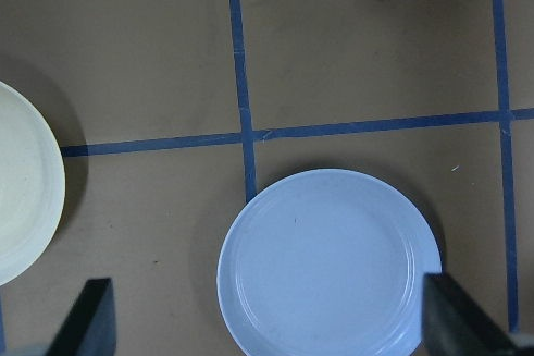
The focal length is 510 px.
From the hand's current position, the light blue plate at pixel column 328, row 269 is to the right.
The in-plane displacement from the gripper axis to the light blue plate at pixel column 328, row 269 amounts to 8.2 centimetres right and 13.0 centimetres down.
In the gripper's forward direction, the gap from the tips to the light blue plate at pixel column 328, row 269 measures 30.1 centimetres.
